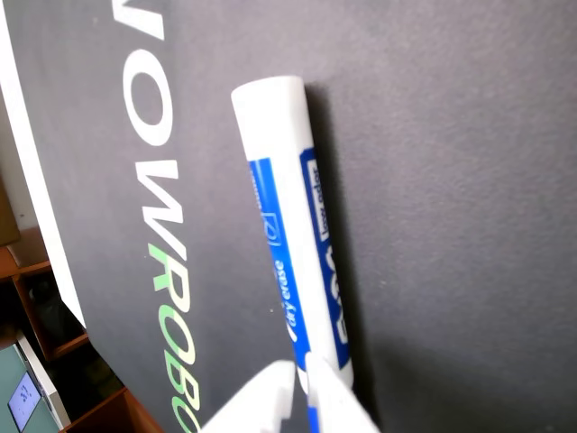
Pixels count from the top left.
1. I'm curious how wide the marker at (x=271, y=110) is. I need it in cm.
1.7 cm
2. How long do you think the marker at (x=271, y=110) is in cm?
7.4 cm
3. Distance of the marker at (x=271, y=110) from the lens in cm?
7.6 cm
